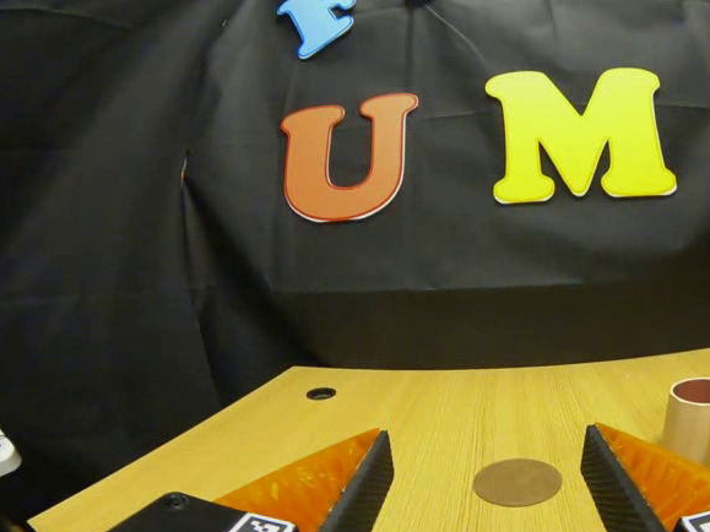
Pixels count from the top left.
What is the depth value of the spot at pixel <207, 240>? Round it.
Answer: Roughly 80 centimeters
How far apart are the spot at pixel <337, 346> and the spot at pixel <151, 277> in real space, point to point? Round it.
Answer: Roughly 41 centimeters
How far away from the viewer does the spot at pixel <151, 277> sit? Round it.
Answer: Roughly 70 centimeters
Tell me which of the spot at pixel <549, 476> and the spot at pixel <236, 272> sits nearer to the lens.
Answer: The spot at pixel <549, 476>
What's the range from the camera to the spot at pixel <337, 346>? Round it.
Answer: Roughly 76 centimeters
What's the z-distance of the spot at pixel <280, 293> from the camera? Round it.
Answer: Roughly 78 centimeters
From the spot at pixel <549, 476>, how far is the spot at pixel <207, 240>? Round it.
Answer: Roughly 76 centimeters
